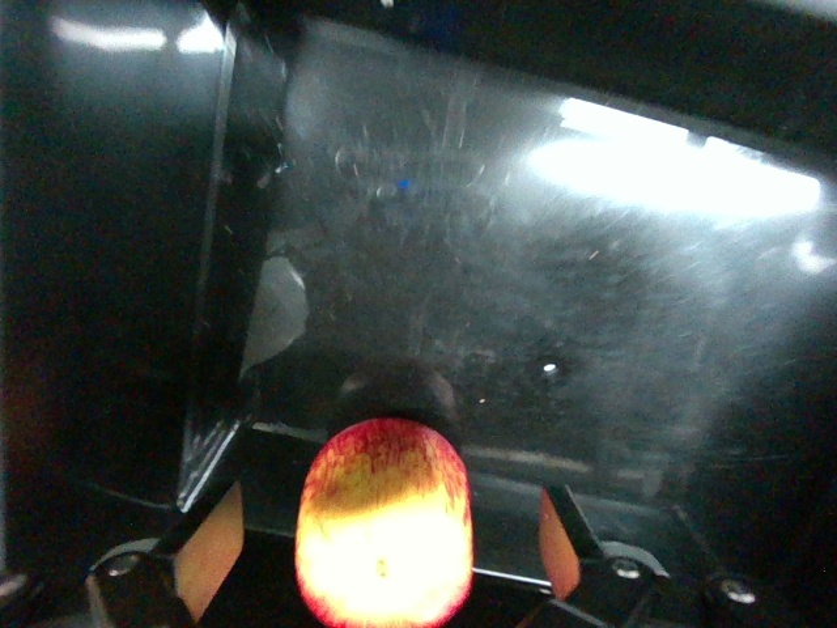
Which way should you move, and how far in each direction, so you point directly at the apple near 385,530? 0.2cm left, 0.5cm down
